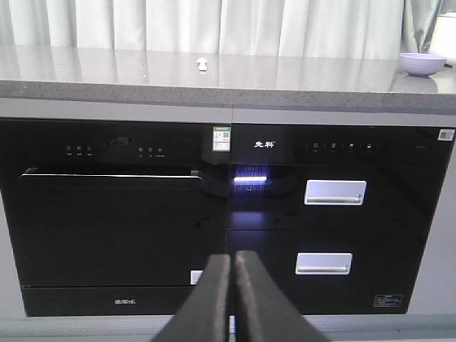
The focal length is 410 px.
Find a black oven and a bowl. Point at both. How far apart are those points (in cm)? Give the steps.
Black oven: pixel (333, 203), depth ~ 111.2 cm
Bowl: pixel (418, 64), depth ~ 118.9 cm
Difference in the image plane ~ 47.7 cm
Depth difference = 118.9 - 111.2 = 7.7 cm
Total distance = sqrt(difference in the image plane**2 + depth difference**2) = sqrt(47.7**2 + 7.7**2) = 48.3 cm
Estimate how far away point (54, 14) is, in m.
1.49
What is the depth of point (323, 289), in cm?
124.8
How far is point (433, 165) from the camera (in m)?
1.09
